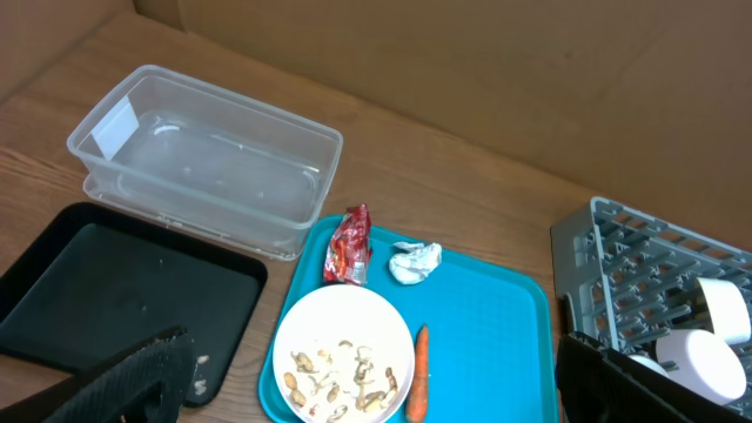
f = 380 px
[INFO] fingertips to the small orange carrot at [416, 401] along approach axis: 25.6 centimetres.
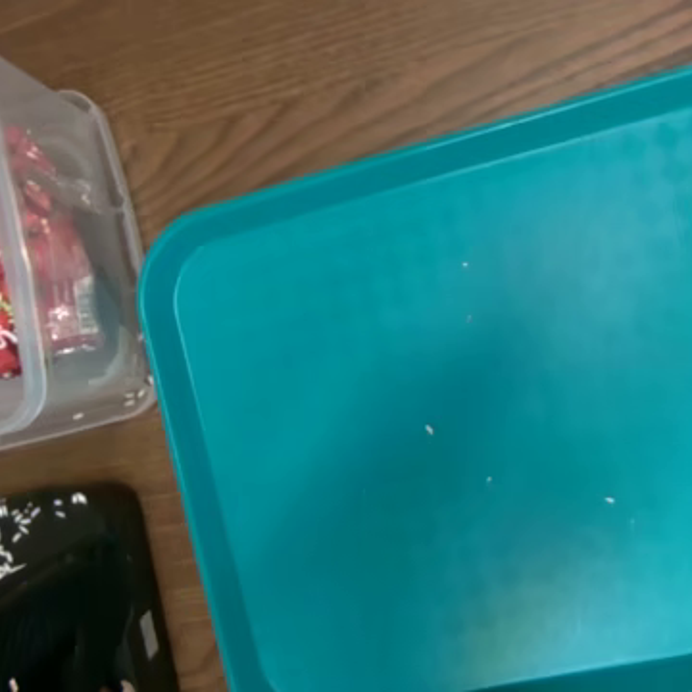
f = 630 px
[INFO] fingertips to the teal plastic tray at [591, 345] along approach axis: 21.8 centimetres.
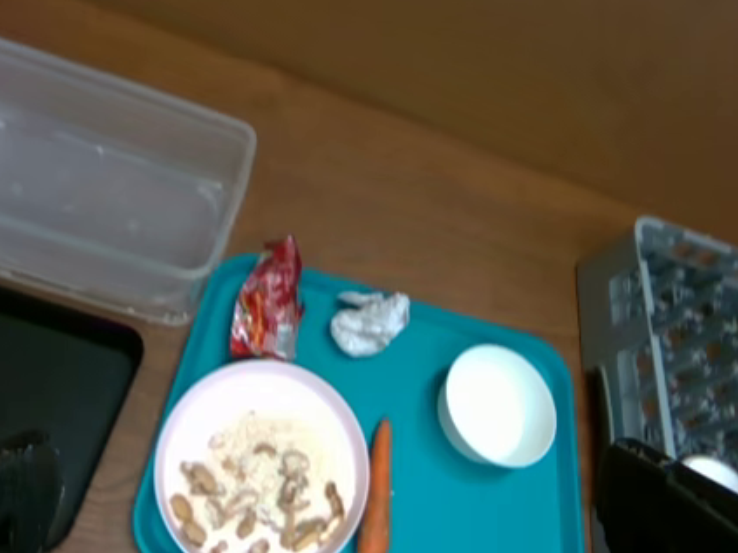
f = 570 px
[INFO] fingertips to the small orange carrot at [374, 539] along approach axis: 25.2 centimetres.
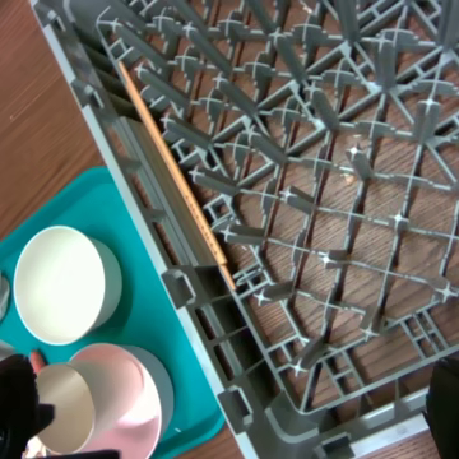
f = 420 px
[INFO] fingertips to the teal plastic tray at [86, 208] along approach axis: 36.1 centimetres.
